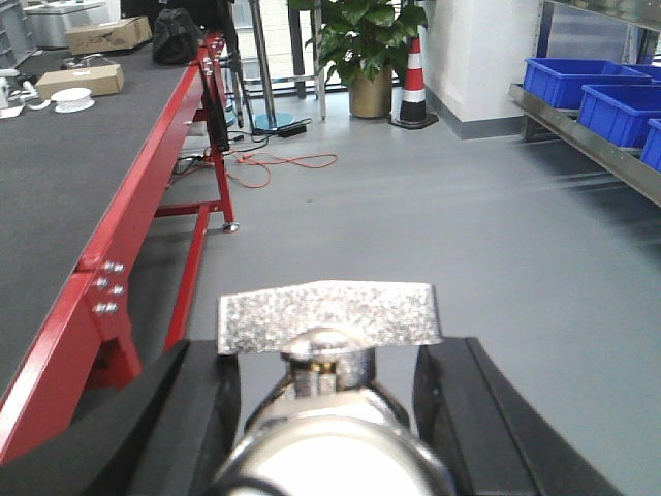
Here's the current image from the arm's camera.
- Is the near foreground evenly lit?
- No, it has bright glare
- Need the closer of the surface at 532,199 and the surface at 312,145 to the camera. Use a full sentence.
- Of the surface at 532,199 and the surface at 312,145, the shallower in depth is the surface at 532,199.
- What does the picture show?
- A gripper with dark jaws and a shiny metallic part is seen in front of a grey floor, with a red-framed table on the left and blue bins on a shelf at the right.
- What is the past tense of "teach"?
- Taught
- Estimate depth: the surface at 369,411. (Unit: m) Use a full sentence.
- From the viewpoint of this photo, the surface at 369,411 is 0.09m away.
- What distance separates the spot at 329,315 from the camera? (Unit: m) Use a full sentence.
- The spot at 329,315 lies at roughly 0.10m from the camera.
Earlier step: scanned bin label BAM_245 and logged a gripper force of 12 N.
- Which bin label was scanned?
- The scanned bin label was BAM_245.
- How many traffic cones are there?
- There is one traffic cone.
